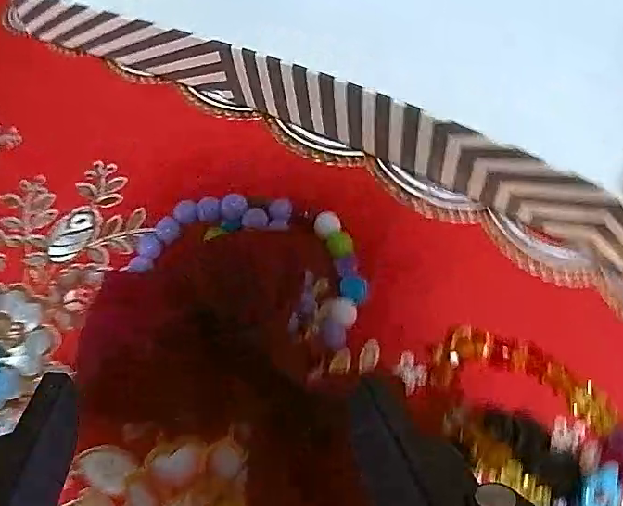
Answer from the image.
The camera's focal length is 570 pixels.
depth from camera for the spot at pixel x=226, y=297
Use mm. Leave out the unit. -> 169
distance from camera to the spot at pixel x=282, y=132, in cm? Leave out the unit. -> 23.4
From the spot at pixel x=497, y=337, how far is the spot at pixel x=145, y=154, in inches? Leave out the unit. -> 6.2
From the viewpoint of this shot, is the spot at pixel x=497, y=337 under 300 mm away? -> Yes.
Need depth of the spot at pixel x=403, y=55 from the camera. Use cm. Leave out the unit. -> 25.3
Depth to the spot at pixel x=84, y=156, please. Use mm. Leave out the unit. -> 234
